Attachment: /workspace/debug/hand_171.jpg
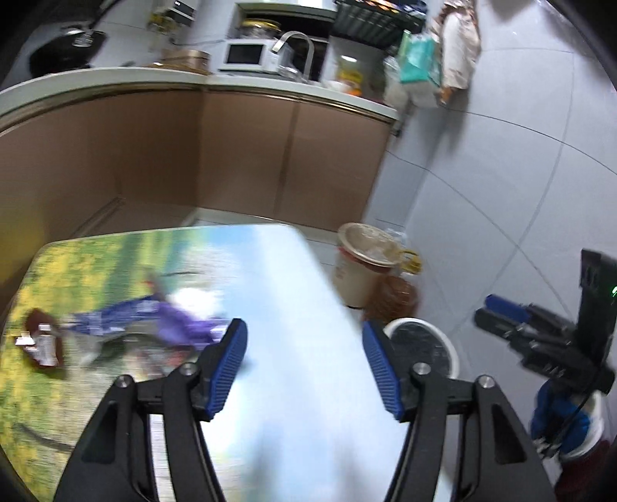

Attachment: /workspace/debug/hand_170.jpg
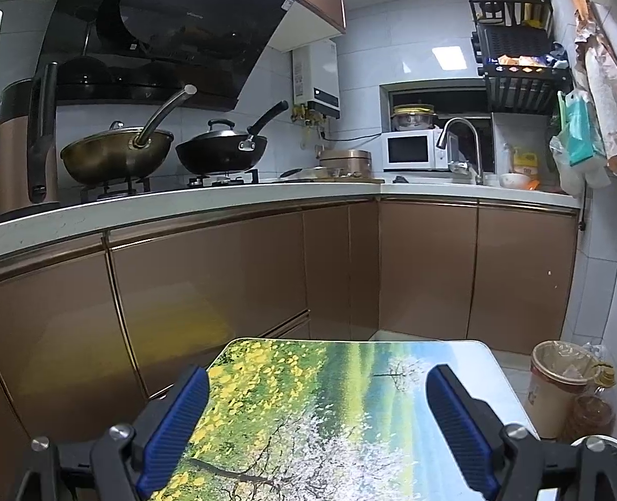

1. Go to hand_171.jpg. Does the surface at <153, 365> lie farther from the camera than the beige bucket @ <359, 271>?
no
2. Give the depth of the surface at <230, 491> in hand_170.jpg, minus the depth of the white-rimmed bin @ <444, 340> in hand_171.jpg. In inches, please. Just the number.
-11.5
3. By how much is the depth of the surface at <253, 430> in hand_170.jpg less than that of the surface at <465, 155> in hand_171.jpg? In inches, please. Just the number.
8.7
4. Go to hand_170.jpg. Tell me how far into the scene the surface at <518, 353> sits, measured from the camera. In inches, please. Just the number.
43.6
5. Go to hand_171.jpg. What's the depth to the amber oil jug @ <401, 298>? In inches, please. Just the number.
30.1
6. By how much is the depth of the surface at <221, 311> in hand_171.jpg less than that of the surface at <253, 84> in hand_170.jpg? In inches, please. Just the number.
45.6
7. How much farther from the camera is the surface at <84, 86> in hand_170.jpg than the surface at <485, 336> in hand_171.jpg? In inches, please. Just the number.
10.6
